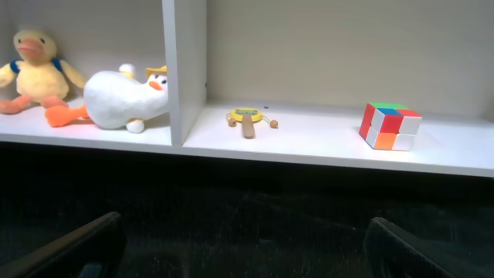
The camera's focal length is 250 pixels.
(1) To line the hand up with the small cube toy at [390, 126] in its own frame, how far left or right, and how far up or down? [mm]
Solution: 178 millimeters to the right; 59 millimeters down.
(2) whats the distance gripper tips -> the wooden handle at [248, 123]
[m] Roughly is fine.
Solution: 0.27 meters.
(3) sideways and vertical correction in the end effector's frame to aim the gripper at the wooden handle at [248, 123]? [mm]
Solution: 2 millimeters to the left; 78 millimeters down.
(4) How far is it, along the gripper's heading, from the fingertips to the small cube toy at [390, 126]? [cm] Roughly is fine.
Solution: 22 centimeters.
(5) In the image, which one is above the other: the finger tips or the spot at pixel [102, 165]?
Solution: The spot at pixel [102, 165].
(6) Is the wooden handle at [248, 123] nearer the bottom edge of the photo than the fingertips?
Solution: No.
